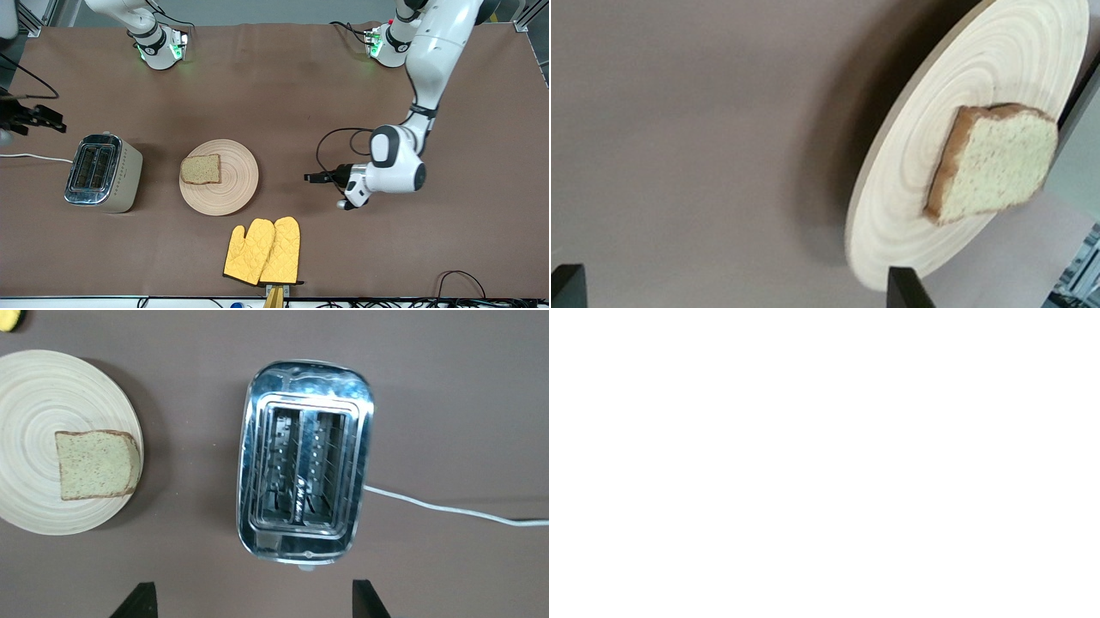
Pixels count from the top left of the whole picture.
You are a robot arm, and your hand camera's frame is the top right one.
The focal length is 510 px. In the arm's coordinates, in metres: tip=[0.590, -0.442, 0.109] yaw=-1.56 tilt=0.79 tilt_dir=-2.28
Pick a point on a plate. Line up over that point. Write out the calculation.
Plate: at (1000, 44)
Spot straight below the gripper: (597, 130)
Error right in the picture ≈ 0.323 m
Error up in the picture ≈ -0.046 m, ignoring height (the point only appears above the landing spot because of the viewpoint)
Picture right, in the arm's axes = (cos(yaw), sin(yaw)) = (cos(-1.56), sin(-1.56)) = (0.011, -1.000)
Picture up, in the arm's axes = (-sin(yaw), cos(yaw)) = (1.000, 0.011)
Move = error right · picture right + error up · picture up = 0.323 · (0.011, -1.000) + (-0.046) · (1.000, 0.011) = (-0.042, -0.324) m
Goal = tip + move = (0.590, -0.442) + (-0.042, -0.324) = (0.548, -0.766) m
Distance to move = √((-0.042)² + (-0.324)²) = 0.327 m
Lined up to begin with (within 0.02 m)? 0.327 ≥ 0.02, so no
